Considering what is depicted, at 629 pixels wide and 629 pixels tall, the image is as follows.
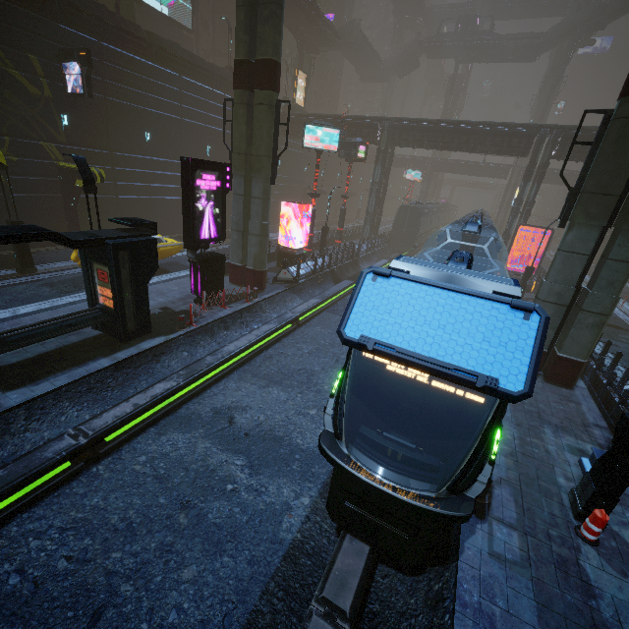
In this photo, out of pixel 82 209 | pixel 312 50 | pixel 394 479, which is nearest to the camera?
pixel 394 479

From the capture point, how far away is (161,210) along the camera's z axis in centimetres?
2606

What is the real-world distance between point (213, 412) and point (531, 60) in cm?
7089

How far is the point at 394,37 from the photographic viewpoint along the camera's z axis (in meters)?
69.2

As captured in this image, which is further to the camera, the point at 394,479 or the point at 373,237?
the point at 373,237

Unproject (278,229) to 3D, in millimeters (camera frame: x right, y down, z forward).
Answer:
(-4288, -10162, 37594)

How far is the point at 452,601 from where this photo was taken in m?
5.12

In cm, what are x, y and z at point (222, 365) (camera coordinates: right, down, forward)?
(-341, 188, 1167)

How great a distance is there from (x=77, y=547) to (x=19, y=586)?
2.74 feet

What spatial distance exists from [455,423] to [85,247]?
34.8 feet

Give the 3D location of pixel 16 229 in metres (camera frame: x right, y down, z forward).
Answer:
(-7.56, -2.15, 7.97)

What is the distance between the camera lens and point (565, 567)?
573cm

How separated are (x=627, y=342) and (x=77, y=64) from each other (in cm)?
3308

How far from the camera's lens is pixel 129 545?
241 inches

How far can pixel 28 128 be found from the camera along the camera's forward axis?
1738cm

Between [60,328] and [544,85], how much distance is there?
75.1 m

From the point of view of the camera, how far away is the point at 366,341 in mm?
4586

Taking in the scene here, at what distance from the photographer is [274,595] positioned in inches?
225

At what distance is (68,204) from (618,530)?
91.1 ft

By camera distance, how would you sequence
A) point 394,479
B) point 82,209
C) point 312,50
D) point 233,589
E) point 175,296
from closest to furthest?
point 394,479 → point 233,589 → point 175,296 → point 82,209 → point 312,50

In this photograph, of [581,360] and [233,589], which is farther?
[581,360]

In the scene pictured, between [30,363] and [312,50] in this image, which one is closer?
[30,363]

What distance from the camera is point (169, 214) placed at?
88.0 ft
